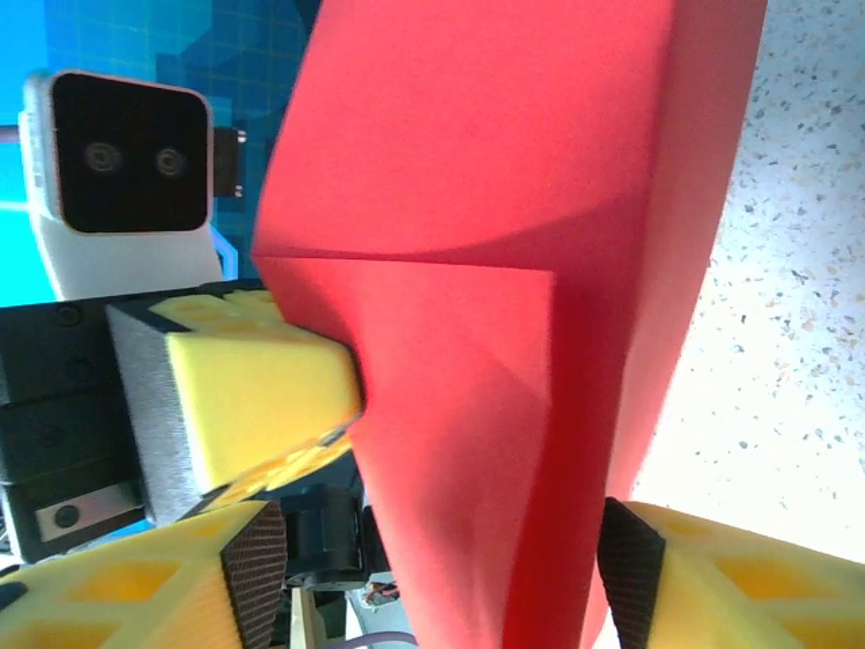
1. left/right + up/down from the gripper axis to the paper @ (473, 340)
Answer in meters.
right 0.005; up 0.029
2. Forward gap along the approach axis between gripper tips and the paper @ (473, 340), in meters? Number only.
0.015
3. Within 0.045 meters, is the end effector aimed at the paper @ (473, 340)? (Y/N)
Y
